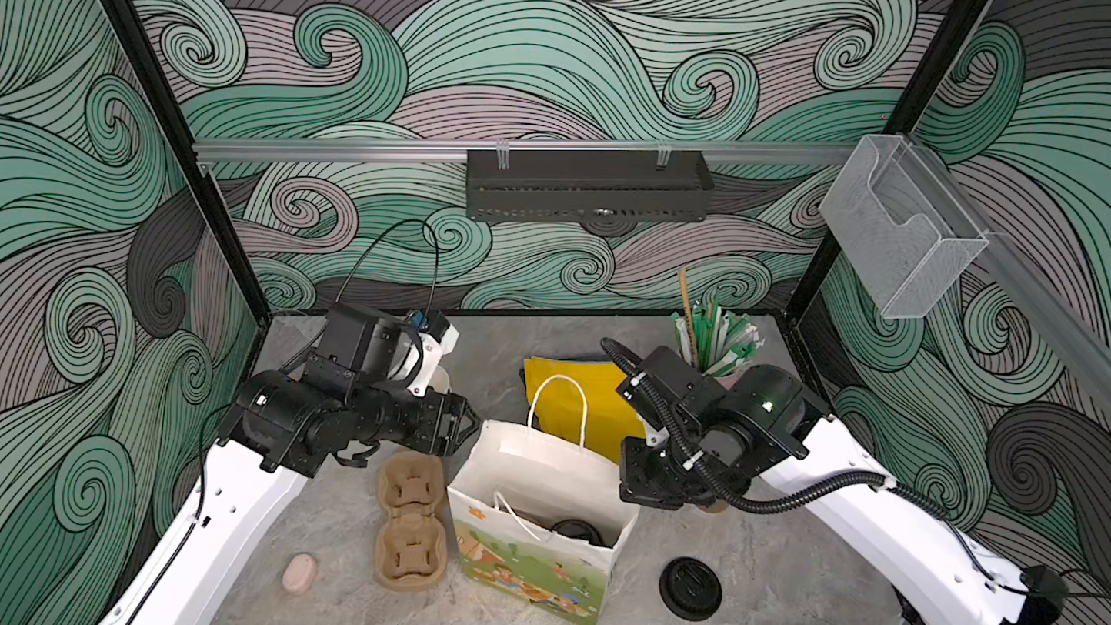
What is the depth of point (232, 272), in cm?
115.6
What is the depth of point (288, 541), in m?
0.906
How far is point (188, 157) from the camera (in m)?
0.960
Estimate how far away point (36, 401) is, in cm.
67.7
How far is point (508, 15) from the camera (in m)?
0.823
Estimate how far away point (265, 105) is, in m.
0.925
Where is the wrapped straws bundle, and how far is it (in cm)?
(698, 327), 95.4 cm
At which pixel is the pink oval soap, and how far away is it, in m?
(299, 572), 0.840 m
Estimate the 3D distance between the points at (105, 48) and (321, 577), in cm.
83.4
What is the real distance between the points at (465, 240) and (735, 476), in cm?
66.7
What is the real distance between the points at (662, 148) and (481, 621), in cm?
81.4
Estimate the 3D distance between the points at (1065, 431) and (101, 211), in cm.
128.5
